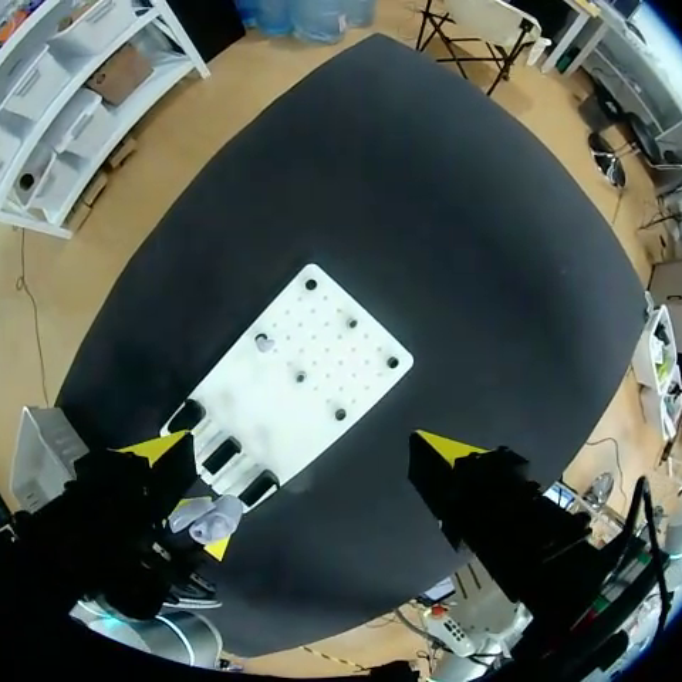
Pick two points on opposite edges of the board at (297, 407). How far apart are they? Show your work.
True span ≈ 15.8 cm
Edges: (234, 344), (333, 443)
Span in pixels = √((333 − 234)² + (443 − 344)²) = 140 px
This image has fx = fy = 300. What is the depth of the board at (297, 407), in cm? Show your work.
Distance = focal length × true span / span in pixels = 300 × 15.8 / 140 = 33.9 cm
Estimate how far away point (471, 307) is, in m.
0.309
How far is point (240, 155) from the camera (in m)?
0.330
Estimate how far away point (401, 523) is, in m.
0.326
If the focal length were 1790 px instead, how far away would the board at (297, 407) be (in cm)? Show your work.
Distance = focal length × true span / span in pixels = 1790 × 15.8 / 140 = 202.0 cm
